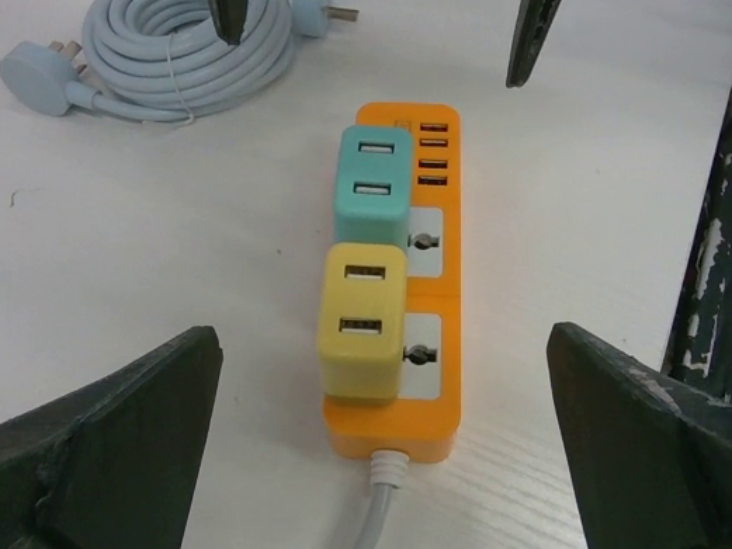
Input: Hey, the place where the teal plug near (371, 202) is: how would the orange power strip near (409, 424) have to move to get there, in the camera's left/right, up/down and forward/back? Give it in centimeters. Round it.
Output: left: 1, up: 7, back: 1
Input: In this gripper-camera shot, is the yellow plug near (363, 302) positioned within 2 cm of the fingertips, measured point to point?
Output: no
